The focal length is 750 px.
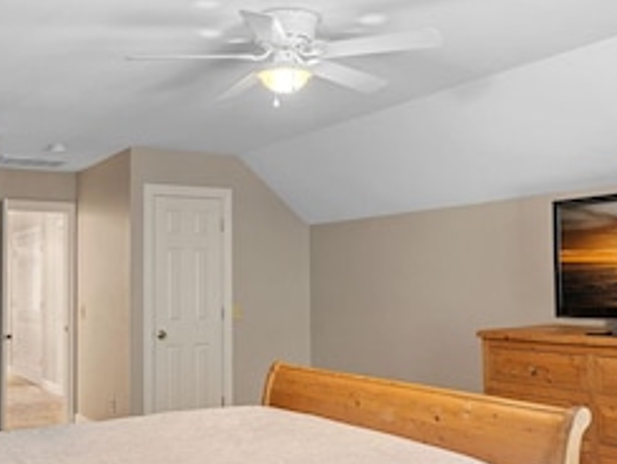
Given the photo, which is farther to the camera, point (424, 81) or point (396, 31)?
point (424, 81)

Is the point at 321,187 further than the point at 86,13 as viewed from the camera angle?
Yes

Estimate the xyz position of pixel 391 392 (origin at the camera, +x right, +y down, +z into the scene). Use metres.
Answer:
(0.31, 0.61, 2.78)

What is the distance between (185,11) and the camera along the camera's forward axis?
319cm

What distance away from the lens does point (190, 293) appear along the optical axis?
20.2 ft

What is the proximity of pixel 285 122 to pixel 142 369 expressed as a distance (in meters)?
2.23

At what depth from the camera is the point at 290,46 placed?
3.10 m

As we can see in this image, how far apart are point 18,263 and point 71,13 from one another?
25.4 feet

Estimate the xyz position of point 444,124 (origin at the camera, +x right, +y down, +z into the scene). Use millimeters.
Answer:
(839, -639, 4785)

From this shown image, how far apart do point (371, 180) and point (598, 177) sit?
1.80 metres

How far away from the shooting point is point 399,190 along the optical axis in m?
5.72

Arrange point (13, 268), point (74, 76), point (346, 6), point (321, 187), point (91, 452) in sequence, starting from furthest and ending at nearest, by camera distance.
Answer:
point (13, 268), point (321, 187), point (74, 76), point (346, 6), point (91, 452)

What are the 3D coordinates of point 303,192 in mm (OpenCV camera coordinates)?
(-47, -307, 6489)

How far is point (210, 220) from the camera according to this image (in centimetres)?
632

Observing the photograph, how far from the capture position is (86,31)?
3420 millimetres

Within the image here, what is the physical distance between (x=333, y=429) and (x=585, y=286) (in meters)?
1.94

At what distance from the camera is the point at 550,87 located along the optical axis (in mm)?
4068

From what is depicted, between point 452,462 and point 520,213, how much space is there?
123 inches

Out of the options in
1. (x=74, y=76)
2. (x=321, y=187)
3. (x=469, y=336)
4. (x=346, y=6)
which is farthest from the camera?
(x=321, y=187)

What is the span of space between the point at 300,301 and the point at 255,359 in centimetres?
71

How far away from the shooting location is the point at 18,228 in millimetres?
9990

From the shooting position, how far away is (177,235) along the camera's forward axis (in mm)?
6121

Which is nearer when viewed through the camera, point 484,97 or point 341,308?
point 484,97
